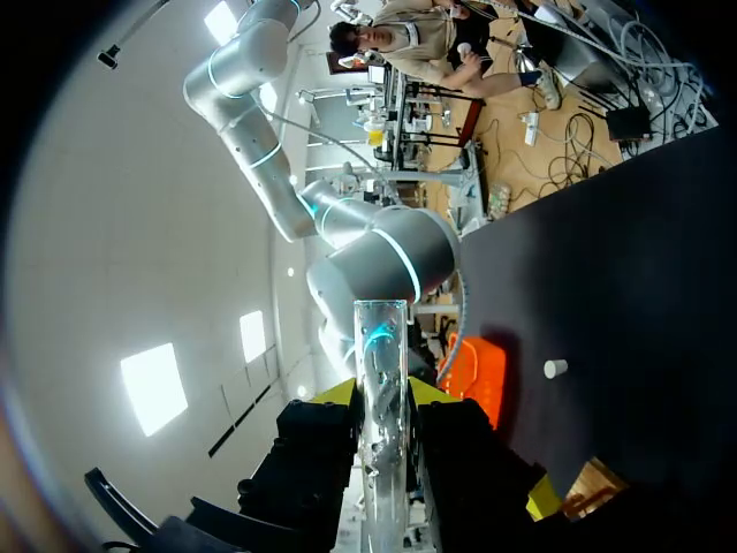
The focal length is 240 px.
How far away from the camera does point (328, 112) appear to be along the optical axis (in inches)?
182.84

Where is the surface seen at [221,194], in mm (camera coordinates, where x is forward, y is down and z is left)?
(2140, -1042, 1755)

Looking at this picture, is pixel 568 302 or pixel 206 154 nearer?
pixel 568 302

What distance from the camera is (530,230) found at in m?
0.31

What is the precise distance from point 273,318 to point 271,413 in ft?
4.92

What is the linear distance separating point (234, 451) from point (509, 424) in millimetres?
2897

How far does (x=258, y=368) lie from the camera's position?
2.96 m

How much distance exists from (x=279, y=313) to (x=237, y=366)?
1.37 meters

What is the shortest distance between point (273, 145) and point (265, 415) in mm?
3554

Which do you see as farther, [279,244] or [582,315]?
[279,244]

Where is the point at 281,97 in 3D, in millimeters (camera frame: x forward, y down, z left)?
(3166, -3482, 1806)

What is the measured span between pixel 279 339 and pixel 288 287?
1017 millimetres

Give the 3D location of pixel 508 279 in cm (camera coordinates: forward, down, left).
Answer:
(38.5, -1.6, -22.1)

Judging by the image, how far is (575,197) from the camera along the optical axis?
0.20 meters

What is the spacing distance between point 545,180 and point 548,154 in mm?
159

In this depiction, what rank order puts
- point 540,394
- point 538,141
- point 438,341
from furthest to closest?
point 438,341 > point 538,141 > point 540,394

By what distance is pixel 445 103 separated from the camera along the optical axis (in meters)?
2.50

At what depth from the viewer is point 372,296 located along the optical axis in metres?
0.23

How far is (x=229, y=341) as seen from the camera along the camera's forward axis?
2.33 meters

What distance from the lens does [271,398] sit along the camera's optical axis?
3190 mm

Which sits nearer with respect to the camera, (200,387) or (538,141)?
(538,141)

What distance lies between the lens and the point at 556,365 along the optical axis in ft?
0.74

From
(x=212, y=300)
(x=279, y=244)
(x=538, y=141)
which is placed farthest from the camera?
(x=279, y=244)
